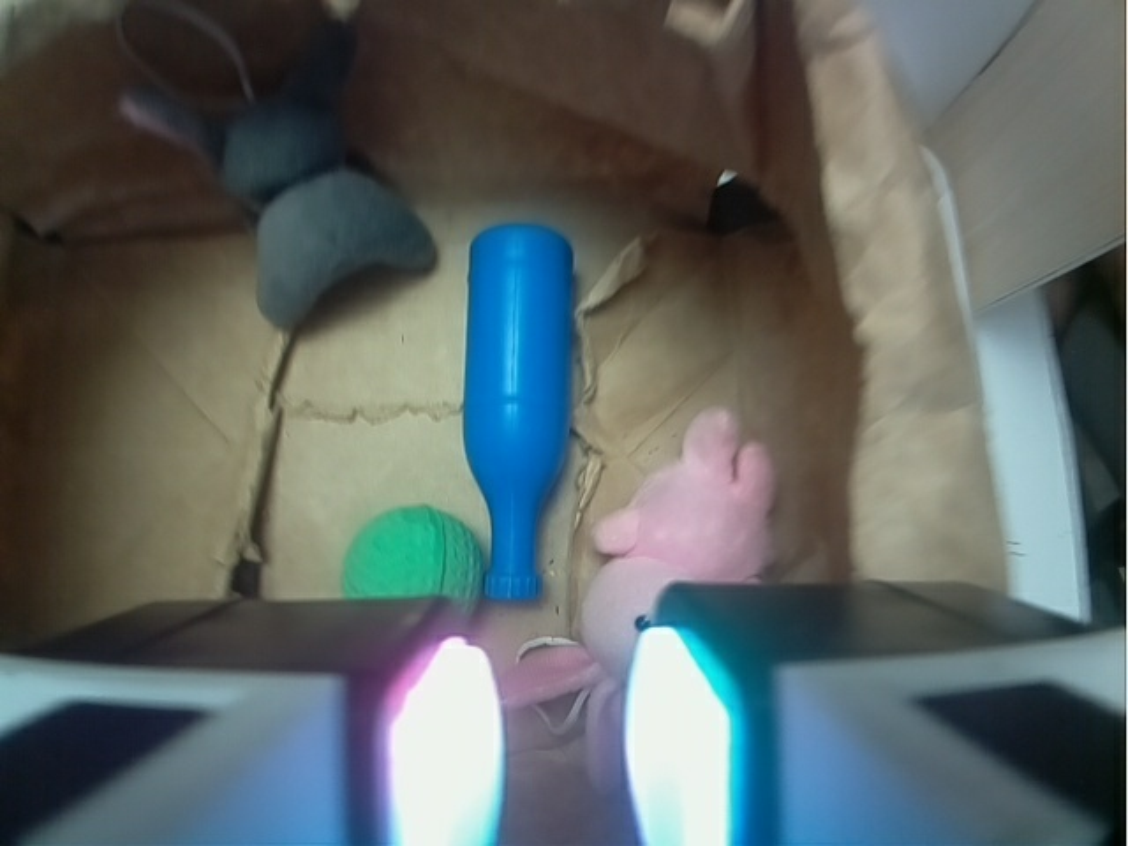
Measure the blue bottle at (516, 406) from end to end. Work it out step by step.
Actual size ≈ 12.0 cm
Edge pixels: (510, 600), (523, 225)
Apparent size = √((523 - 510)² + (600 - 225)²) = 375 px
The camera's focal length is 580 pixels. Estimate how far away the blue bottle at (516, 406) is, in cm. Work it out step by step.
Depth = focal length · actual size / apparent size = 580 · 12.0 / 375 = 18.6 cm
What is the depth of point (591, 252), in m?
0.209
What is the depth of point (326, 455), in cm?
20.3
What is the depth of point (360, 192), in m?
0.179
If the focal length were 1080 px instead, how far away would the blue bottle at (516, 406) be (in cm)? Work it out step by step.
Depth = focal length · actual size / apparent size = 1080 · 12.0 / 375 = 34.6 cm
